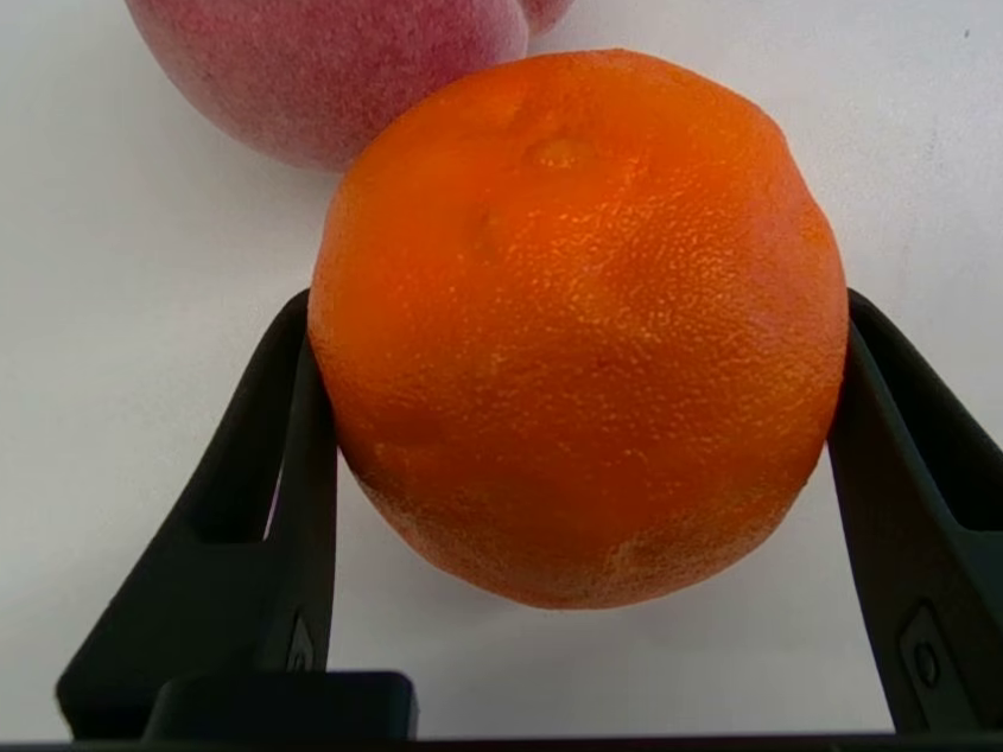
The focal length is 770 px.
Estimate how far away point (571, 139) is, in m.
0.08
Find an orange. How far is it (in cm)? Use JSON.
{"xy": [579, 297], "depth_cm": 7.8}
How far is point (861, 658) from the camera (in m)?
0.15
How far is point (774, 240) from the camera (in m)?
0.08
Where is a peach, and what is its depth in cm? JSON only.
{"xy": [321, 6], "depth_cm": 9.6}
